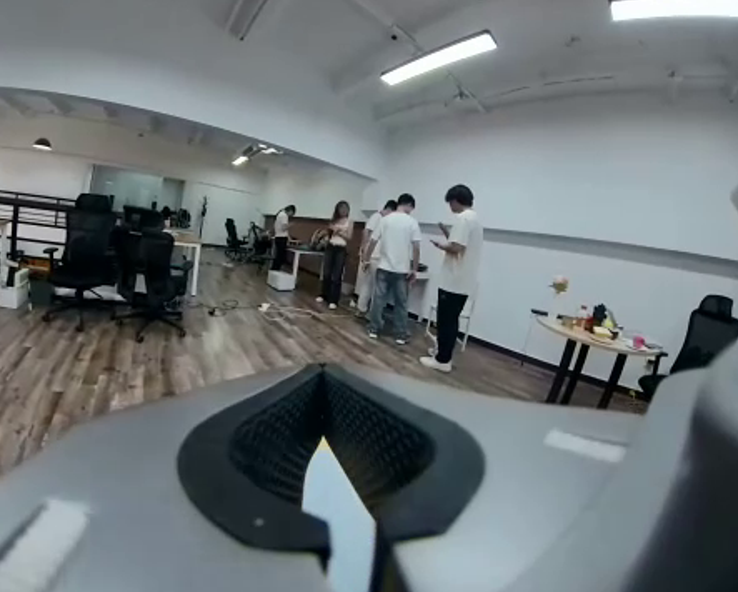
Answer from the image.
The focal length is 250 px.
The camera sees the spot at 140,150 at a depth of 342 cm.
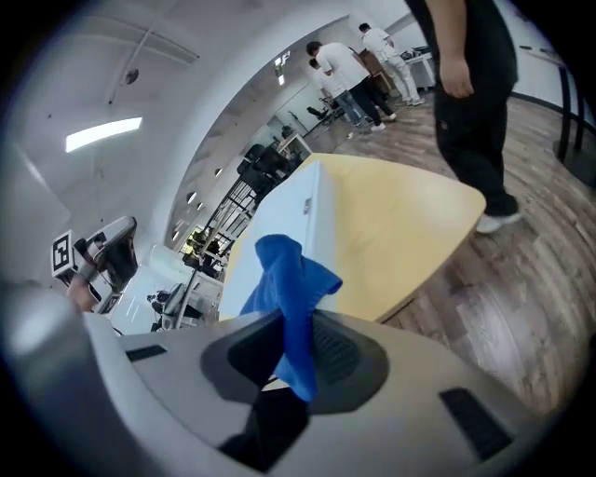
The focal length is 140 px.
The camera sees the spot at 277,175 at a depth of 216 cm.
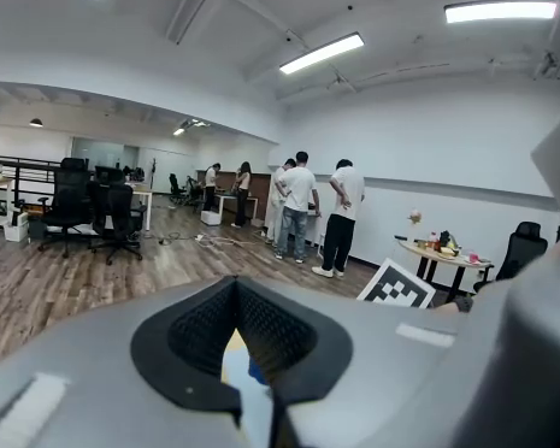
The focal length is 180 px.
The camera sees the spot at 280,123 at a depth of 385 cm.
